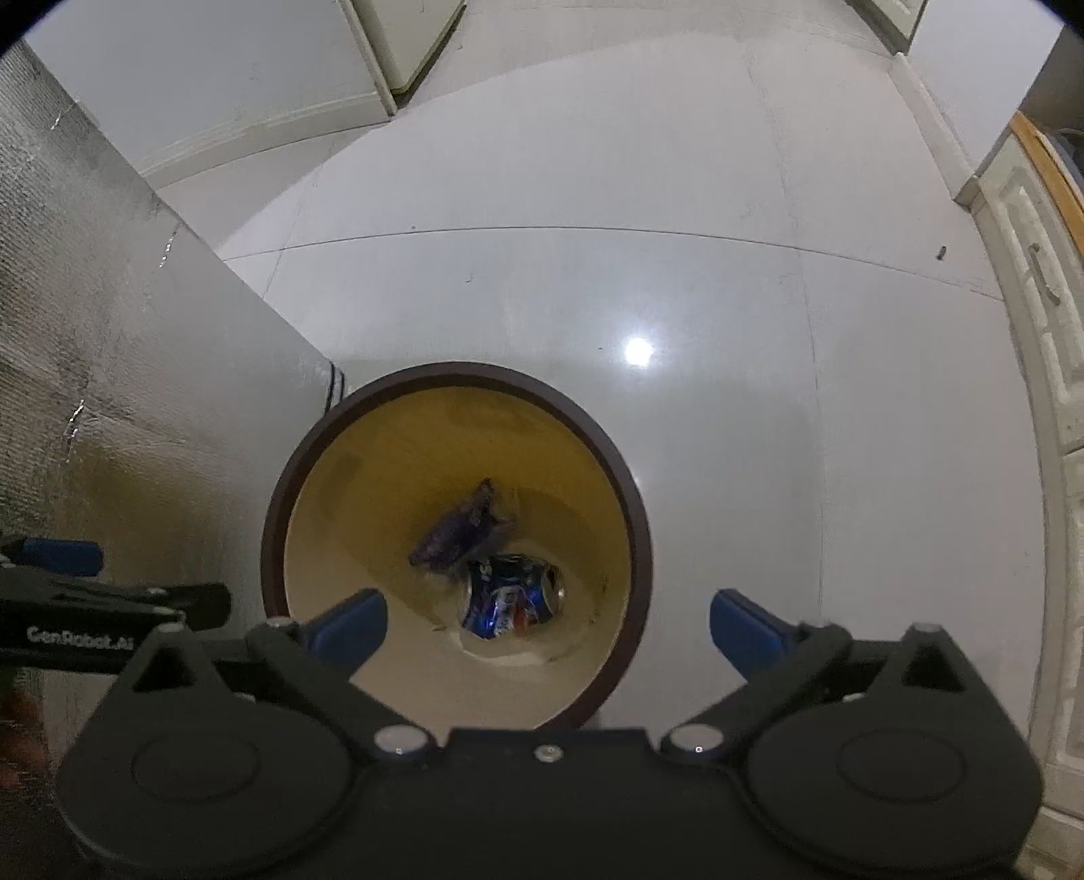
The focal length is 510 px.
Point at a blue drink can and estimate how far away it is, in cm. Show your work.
Pixel: (509, 591)
Edges: (463, 603), (561, 582)
Size in the image = √((561 - 463)² + (603 - 582)²) = 100 px
Physical size ≈ 10.1 cm
Depth = focal length · physical size / size in the image = 510 · 10.1 / 100 = 51.5 cm
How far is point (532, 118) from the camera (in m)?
0.71
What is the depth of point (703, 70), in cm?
71.0
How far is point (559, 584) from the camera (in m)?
0.51
